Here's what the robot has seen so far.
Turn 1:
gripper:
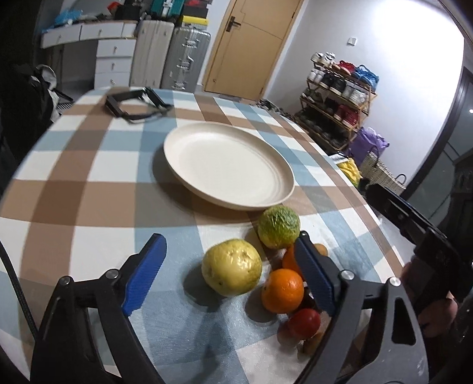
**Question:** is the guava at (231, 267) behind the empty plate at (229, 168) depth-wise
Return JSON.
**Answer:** {"answer": false}

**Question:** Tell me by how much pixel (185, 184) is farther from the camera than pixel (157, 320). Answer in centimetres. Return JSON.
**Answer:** {"answer_cm": 9.5}

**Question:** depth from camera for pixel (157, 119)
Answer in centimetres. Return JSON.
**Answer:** {"answer_cm": 35.1}

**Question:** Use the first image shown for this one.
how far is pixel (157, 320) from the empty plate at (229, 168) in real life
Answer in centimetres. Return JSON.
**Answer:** {"answer_cm": 24.2}

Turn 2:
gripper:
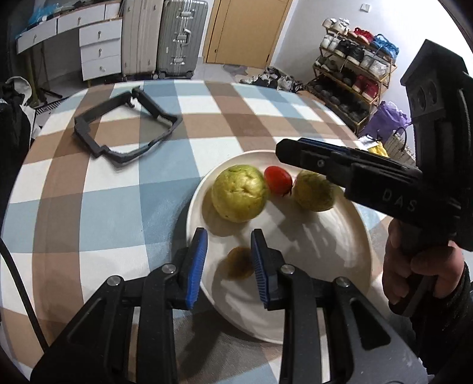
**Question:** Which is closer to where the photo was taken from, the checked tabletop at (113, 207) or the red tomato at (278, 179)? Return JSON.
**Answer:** {"answer": "checked tabletop"}

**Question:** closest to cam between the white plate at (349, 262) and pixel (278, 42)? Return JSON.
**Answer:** {"answer": "white plate at (349, 262)"}

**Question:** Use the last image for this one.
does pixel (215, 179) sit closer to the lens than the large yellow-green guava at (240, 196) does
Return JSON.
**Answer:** {"answer": false}

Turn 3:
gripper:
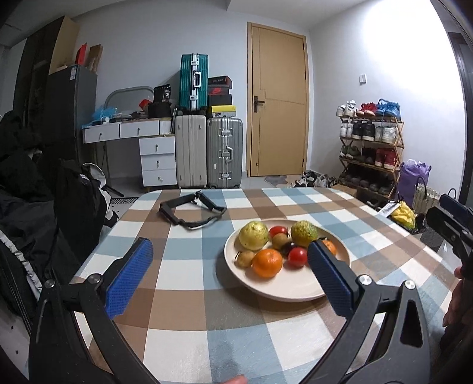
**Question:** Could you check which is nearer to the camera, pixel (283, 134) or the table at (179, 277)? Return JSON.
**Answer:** {"answer": "table at (179, 277)"}

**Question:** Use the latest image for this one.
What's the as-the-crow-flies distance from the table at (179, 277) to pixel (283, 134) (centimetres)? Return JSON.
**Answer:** {"answer_cm": 291.4}

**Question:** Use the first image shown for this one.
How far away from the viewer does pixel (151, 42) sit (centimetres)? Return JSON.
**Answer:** {"answer_cm": 117.6}

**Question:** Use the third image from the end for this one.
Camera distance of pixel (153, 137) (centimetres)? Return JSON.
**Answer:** {"answer_cm": 30.2}

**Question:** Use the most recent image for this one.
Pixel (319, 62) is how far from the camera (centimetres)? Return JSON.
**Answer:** {"answer_cm": 231.3}

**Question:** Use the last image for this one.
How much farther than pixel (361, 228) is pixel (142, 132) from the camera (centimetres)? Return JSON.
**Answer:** {"answer_cm": 124.4}

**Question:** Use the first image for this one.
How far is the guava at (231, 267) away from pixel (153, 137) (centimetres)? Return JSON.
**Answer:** {"answer_cm": 27.2}

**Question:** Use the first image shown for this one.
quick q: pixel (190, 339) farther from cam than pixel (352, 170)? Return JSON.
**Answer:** {"answer": false}

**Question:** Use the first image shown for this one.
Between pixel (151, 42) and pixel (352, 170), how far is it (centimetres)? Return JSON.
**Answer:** {"answer_cm": 198.1}

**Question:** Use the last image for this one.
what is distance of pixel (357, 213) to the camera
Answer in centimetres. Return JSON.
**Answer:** {"answer_cm": 49.8}

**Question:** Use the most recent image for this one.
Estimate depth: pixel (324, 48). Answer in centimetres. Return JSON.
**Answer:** {"answer_cm": 209.0}

